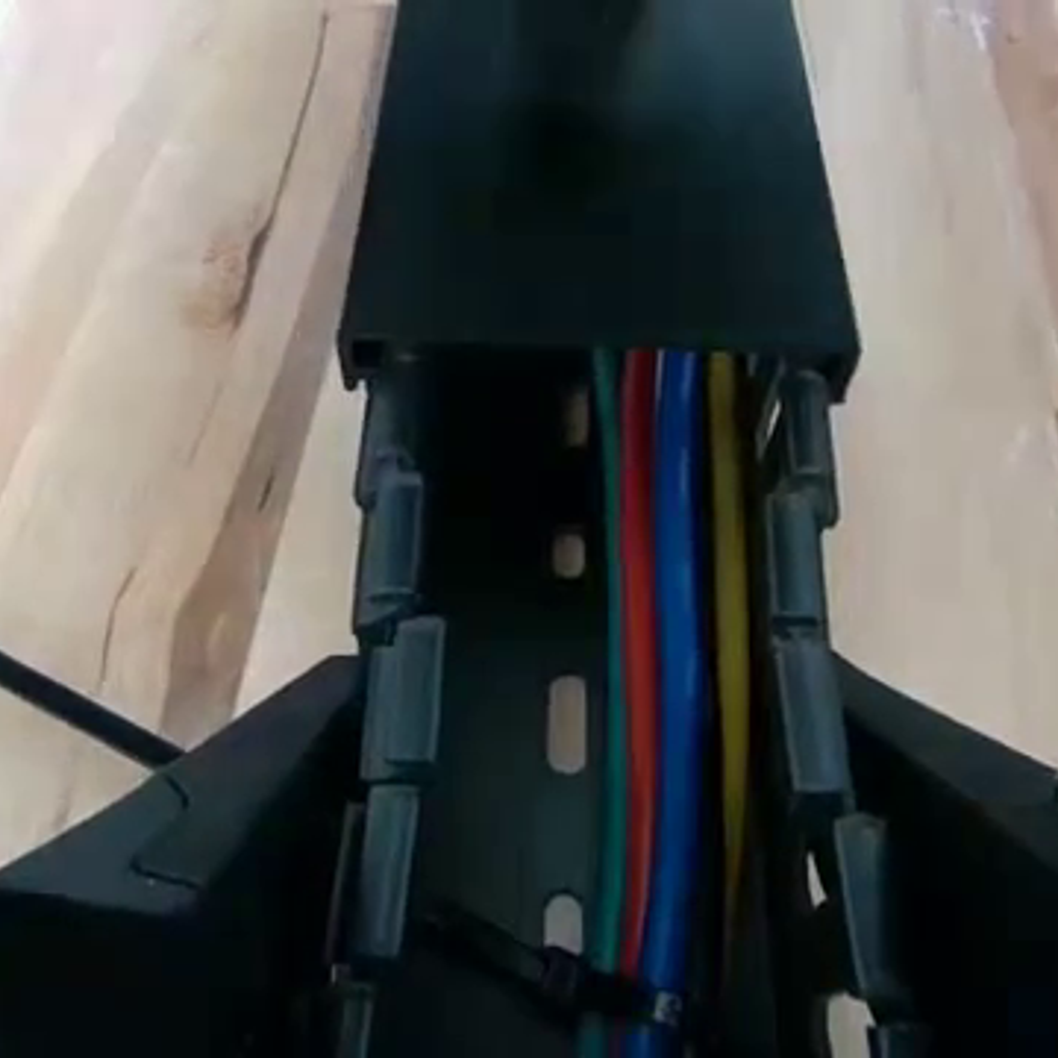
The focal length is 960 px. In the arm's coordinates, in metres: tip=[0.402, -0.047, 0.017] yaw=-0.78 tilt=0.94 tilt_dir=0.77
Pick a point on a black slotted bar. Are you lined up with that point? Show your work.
Black slotted bar: pixel (506, 653)
Going straight down, the gripper lands at: (586, 705)
Error right in the picture ≈ -0.010 m
Error up in the picture ≈ 0.001 m
Picture right, in the arm's axes = (cos(yaw), sin(yaw)) = (cos(-0.78), sin(-0.78)) = (0.711, -0.703)
Picture up, in the arm's axes = (-sin(yaw), cos(yaw)) = (0.703, 0.711)
Move = error right × picture right + error up × picture up = -0.010 × (0.711, -0.703) + 0.001 × (0.703, 0.711) = (-0.006, 0.008) m
New position = tip + move = (0.402, -0.047) + (-0.006, 0.008) = (0.396, -0.039) m
Length of the move = √((-0.006)² + 0.008²) = 0.010 m
Lined up (within 0.02 m)? 0.010 < 0.02, so yes
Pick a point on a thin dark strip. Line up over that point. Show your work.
Thin dark strip: pixel (521, 956)
Going straight down, the gripper lands at: (586, 705)
Error right in the picture ≈ -0.009 m
Error up in the picture ≈ -0.028 m
Picture right, in the arm's axes = (cos(yaw), sin(yaw)) = (cos(-0.78), sin(-0.78)) = (0.711, -0.703)
Picture up, in the arm's axes = (-sin(yaw), cos(yaw)) = (0.703, 0.711)
Move = error right × picture right + error up × picture up = -0.009 × (0.711, -0.703) + (-0.028) × (0.703, 0.711) = (-0.026, -0.014) m
New position = tip + move = (0.402, -0.047) + (-0.026, -0.014) = (0.376, -0.061) m
Length of the move = √((-0.026)² + (-0.014)²) = 0.030 m
Lined up before moving (within 0.02 m)? 0.030 ≥ 0.02, so no
